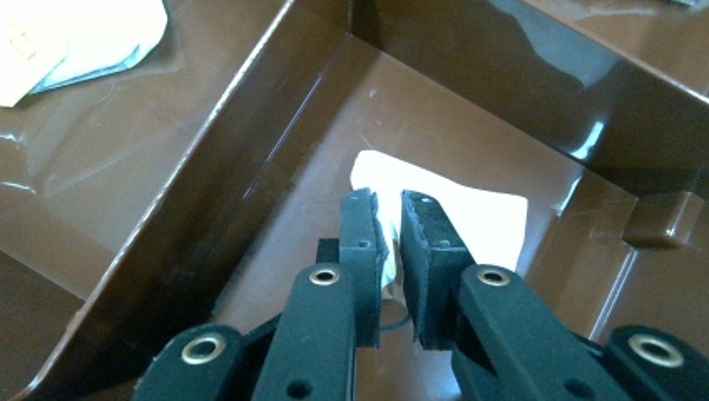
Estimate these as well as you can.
Prompt: Say the depth of the white packet at pixel (472,216). Give it in inches. No need to be exact.
Response: 4 inches

Prompt: Find the distance between the white packet at pixel (472,216) and point (599,64). Give it in inches. No need to be exact.
Response: 2 inches

Prompt: Depth of point (246,19) from the viewer? Give it in inches. No need to be exact.
Response: 5 inches

Prompt: What distance separates point (683,254) from the camera? Give it in inches. No need to be exact.
Response: 4 inches

Prompt: How far do you reckon point (246,19) is from point (91,299)? Give it in inches. No need to be exact.
Response: 4 inches

Prompt: Need depth of point (91,299) from the camera. Give it in inches. No need to be exact.
Response: 3 inches

Prompt: camera to point (599,64) longer than camera to point (544,151)?
Response: no

